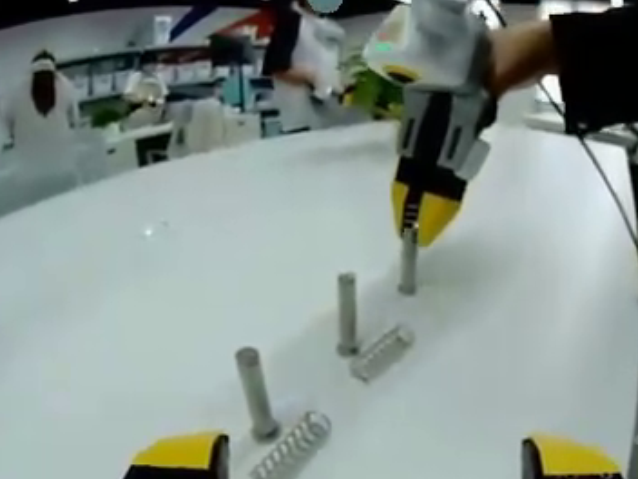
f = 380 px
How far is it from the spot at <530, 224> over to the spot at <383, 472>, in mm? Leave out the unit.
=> 422
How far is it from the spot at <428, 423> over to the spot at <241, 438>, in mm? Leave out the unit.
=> 106
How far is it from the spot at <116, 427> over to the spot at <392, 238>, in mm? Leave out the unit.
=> 350
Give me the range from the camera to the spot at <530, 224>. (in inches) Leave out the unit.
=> 18
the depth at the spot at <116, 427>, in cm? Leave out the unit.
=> 20
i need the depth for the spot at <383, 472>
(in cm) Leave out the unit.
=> 16
